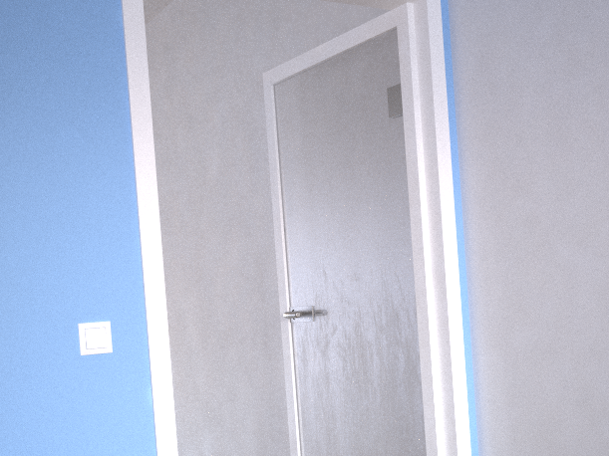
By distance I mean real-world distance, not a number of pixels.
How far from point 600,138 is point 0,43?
60.0 inches

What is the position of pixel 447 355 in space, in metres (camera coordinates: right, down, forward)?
(0.45, 0.41, 2.77)

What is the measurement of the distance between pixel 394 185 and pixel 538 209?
586 mm

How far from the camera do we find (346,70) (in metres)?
3.20

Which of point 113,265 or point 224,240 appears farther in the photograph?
point 224,240

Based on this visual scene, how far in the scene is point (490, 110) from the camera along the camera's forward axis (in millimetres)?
2720

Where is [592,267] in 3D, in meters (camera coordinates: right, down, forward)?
(0.78, 0.10, 2.35)

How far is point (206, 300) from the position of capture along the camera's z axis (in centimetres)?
475

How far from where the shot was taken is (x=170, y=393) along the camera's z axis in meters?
2.31

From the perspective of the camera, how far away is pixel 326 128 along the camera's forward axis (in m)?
3.31

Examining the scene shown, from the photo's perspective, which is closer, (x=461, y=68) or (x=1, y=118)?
(x=1, y=118)

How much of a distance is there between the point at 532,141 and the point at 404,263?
620mm

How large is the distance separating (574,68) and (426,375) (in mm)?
1059

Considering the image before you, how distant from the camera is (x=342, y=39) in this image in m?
3.20

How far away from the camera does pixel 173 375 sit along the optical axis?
5.23m

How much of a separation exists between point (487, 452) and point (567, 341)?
1.73 ft

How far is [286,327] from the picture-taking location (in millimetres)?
3555

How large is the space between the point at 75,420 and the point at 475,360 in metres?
1.27

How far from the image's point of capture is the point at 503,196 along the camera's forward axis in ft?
8.76

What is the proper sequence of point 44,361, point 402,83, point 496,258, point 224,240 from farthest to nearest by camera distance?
1. point 224,240
2. point 402,83
3. point 496,258
4. point 44,361

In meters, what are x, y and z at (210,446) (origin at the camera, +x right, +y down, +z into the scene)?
(-0.51, 1.19, 4.77)

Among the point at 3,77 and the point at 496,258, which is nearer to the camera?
the point at 3,77

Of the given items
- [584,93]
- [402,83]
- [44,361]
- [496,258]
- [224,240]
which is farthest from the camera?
[224,240]
